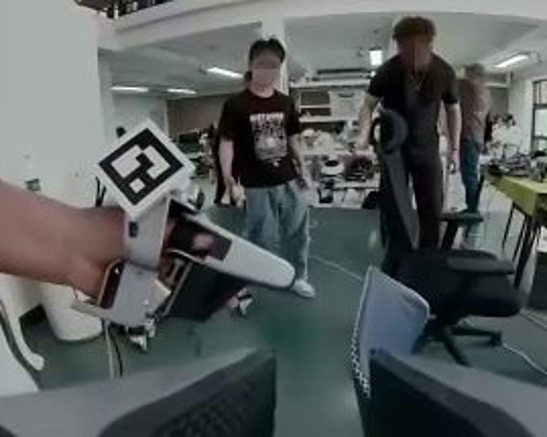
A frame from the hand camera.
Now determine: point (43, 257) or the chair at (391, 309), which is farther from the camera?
chair at (391, 309)
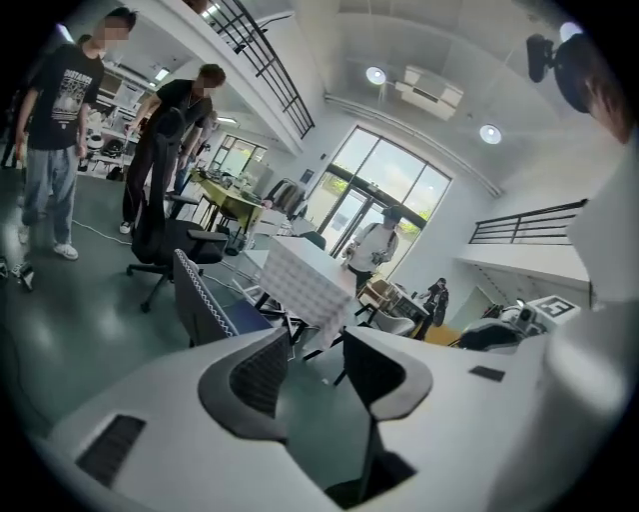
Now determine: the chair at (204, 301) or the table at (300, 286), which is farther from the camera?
table
